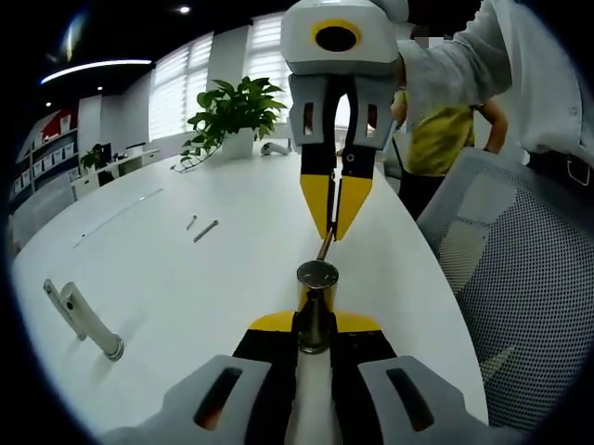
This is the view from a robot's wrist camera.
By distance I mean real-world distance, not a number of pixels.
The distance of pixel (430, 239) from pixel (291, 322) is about 26 centimeters.
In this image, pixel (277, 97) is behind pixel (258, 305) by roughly 189 centimeters.
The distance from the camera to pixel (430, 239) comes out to 26 centimeters.
